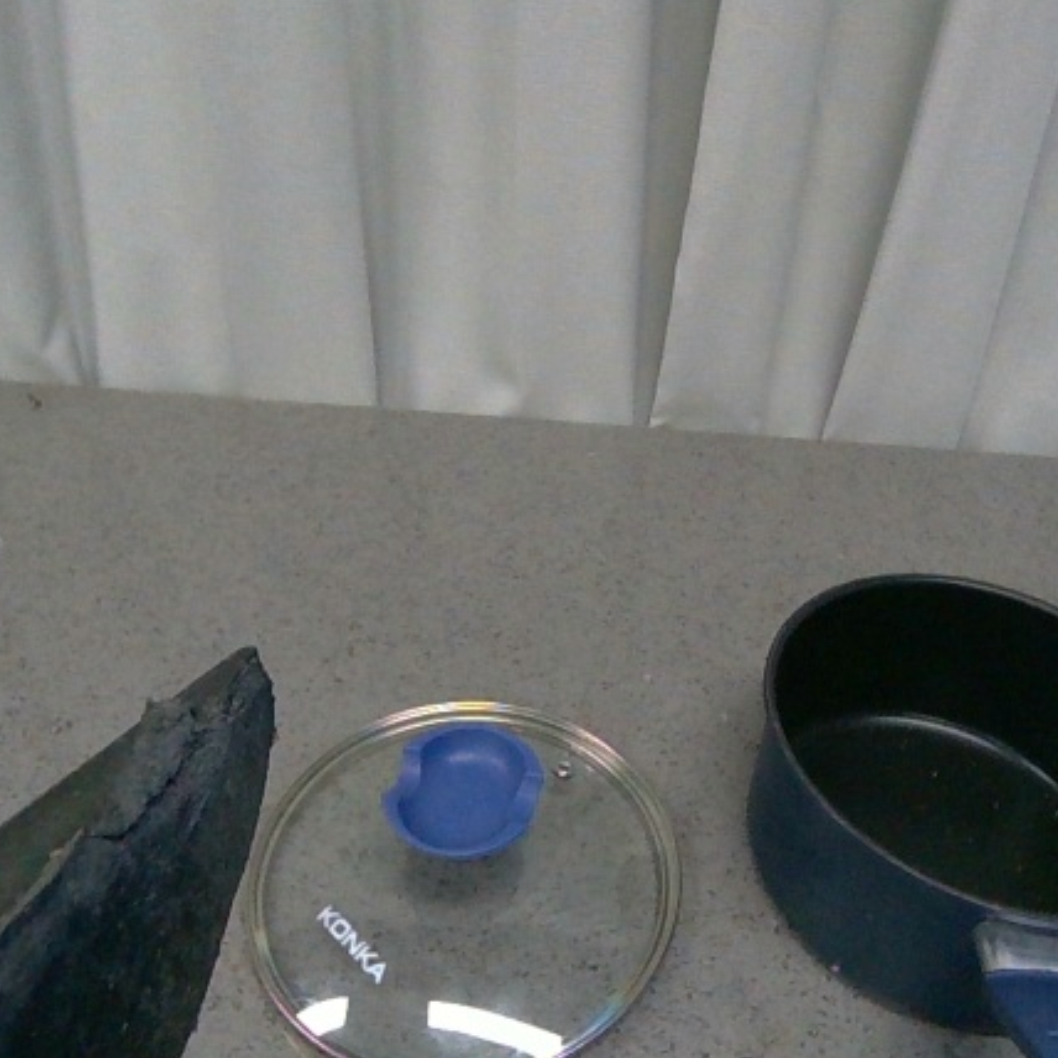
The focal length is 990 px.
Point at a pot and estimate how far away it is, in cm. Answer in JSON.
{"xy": [935, 829], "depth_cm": 42.4}
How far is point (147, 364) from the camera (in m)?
0.711
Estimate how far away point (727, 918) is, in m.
0.392
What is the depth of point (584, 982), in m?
0.364
